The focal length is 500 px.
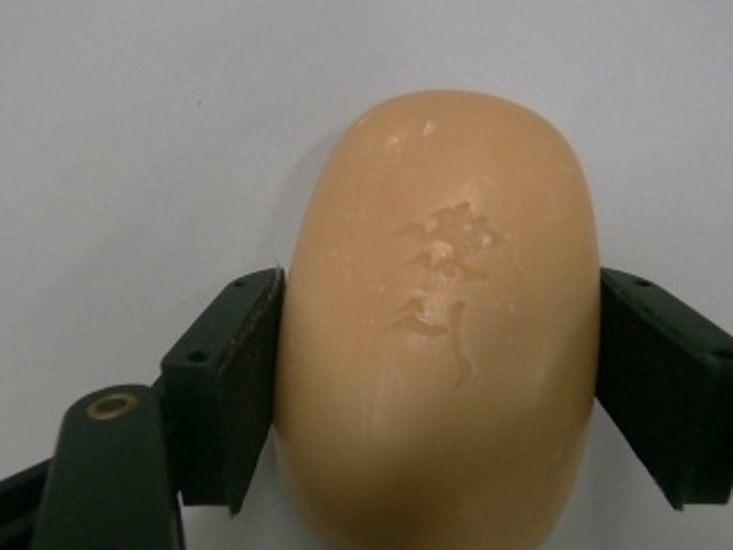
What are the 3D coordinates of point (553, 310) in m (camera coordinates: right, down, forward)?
(0.029, 0.005, 0.076)

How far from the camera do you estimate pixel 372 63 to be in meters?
0.127

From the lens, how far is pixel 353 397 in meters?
0.073

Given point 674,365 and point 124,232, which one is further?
point 124,232

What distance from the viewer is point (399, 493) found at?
0.071 metres

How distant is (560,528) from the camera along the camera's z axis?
0.316 ft

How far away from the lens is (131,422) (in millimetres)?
63

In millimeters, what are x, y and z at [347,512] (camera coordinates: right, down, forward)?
(-3, 35, 73)

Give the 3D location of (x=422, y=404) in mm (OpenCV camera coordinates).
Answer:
(8, 19, 71)

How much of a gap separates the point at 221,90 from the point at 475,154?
7.7 cm

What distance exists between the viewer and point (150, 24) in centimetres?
13.4

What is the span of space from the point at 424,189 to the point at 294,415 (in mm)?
42

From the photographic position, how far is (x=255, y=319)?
0.259ft

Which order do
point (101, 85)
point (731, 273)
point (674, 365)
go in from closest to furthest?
point (674, 365) < point (731, 273) < point (101, 85)

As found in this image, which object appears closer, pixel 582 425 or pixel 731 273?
pixel 582 425

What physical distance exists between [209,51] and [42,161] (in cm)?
5.0

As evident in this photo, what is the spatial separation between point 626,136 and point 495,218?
64mm

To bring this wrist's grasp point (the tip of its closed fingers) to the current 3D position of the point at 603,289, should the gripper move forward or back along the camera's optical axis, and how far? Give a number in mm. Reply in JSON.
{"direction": "back", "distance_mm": 26}

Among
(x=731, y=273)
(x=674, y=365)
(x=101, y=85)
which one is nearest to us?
(x=674, y=365)

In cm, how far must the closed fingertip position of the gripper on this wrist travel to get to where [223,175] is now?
5.8

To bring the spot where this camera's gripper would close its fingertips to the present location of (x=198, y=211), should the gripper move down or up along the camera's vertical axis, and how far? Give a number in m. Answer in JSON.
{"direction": "up", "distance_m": 0.022}

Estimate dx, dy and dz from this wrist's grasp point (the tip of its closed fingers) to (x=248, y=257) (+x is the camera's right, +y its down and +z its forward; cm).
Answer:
(-4.1, -1.1, 0.2)

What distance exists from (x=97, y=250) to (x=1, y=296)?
2.3 centimetres

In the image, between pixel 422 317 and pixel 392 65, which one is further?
pixel 392 65

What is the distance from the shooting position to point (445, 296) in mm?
74

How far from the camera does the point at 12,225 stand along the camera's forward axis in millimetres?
120

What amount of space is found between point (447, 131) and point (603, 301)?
0.133 ft
